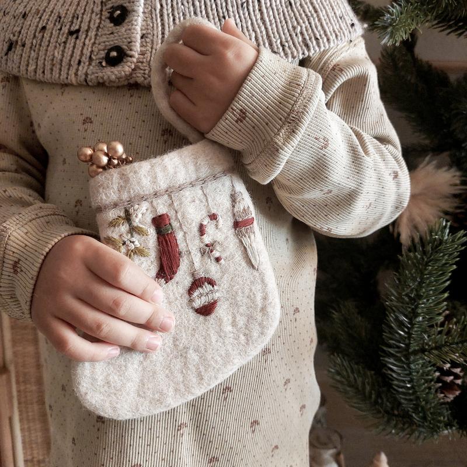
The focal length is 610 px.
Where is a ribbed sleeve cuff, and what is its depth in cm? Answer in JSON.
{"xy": [268, 114], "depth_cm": 47.3}
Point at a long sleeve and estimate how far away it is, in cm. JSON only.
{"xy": [320, 139], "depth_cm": 48.8}
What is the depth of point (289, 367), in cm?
57.2
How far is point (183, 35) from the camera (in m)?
0.48
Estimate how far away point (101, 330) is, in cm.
46.8
